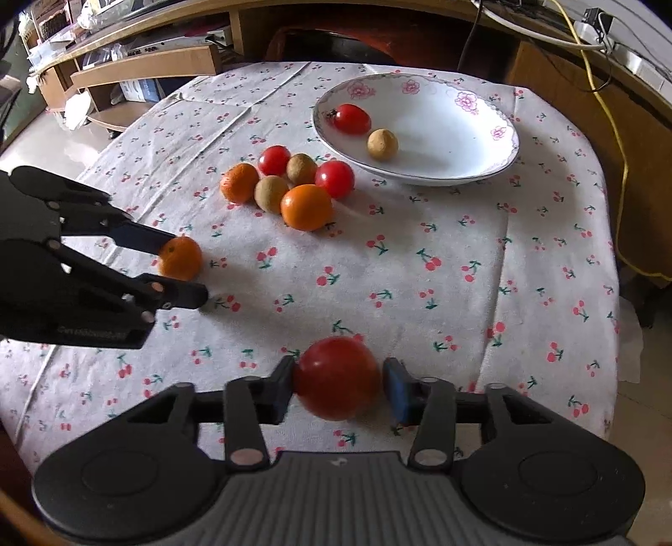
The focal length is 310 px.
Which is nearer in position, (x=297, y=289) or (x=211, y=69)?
(x=297, y=289)

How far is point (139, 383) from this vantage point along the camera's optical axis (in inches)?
6.53

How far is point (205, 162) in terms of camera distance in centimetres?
26.0

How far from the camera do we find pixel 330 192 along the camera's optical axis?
0.21 m

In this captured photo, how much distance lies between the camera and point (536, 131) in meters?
0.26

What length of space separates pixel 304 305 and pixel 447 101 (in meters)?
0.26

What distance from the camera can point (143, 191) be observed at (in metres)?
0.25

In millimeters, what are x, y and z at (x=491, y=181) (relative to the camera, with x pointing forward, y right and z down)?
(230, 129, -93)

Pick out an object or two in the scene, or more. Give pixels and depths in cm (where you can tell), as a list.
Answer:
- large red tomato (337,378): 11.8 cm
- orange (181,264): 18.1 cm
- yellow cable (604,106)

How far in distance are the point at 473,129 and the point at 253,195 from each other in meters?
0.21

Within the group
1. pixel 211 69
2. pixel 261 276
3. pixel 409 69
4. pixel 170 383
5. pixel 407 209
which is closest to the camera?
pixel 170 383

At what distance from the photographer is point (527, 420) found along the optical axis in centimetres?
6.8

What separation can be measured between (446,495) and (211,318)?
17.4 cm

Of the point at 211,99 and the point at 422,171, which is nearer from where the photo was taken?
the point at 422,171

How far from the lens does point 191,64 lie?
0.36 metres

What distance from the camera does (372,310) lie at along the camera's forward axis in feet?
0.60

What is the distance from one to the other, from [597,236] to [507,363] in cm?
15.6

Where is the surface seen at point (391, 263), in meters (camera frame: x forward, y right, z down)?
(0.199, 0.034, -0.018)
